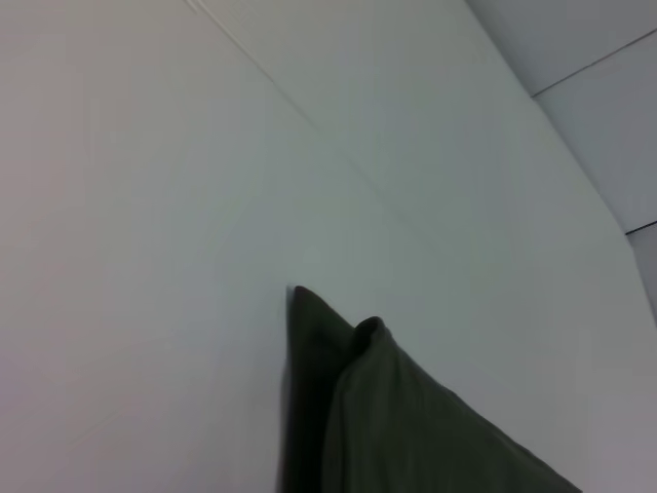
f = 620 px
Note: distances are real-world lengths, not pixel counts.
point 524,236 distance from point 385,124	26cm
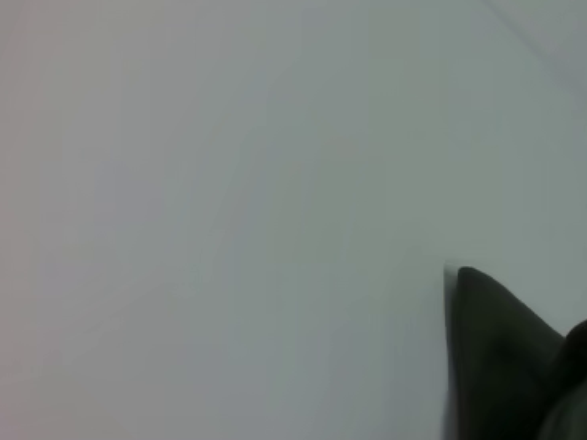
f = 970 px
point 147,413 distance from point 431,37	19cm
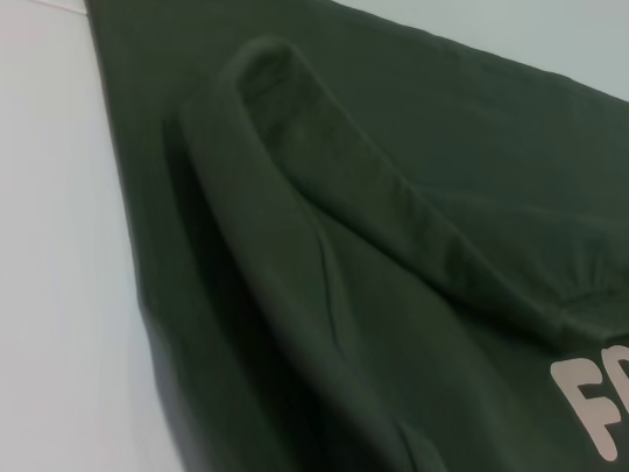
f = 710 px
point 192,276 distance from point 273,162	6cm
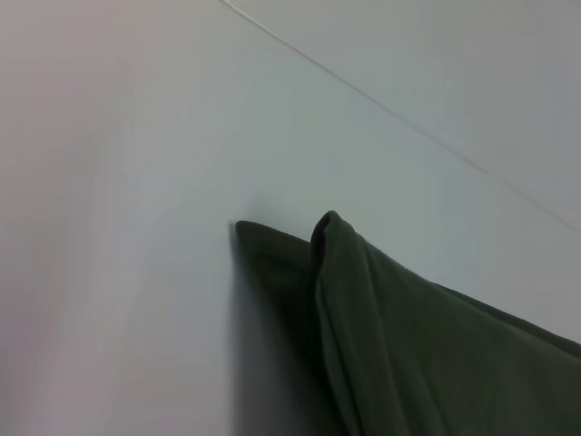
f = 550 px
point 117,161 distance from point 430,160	22cm
